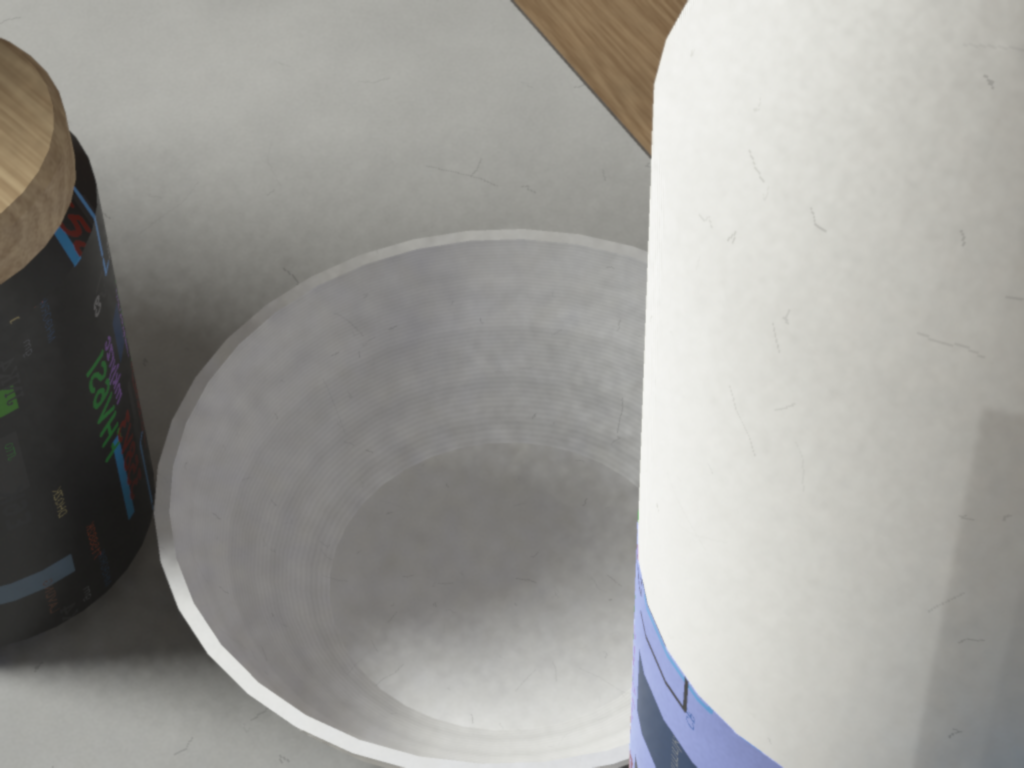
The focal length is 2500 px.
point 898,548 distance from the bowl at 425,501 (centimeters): 27
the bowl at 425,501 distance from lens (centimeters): 53
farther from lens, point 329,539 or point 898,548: point 329,539
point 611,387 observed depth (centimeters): 54
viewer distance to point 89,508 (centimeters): 49
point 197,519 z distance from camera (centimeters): 50
